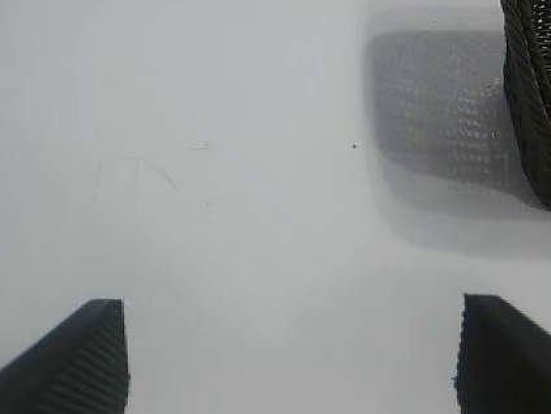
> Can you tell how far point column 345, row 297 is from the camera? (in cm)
39.2 cm
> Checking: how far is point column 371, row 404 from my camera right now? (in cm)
35.3 cm
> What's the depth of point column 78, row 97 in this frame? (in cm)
49.3 cm
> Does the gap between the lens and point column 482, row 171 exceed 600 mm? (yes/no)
no
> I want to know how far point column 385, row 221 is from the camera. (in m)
0.424 m
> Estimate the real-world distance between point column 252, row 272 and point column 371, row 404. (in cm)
10.2 cm
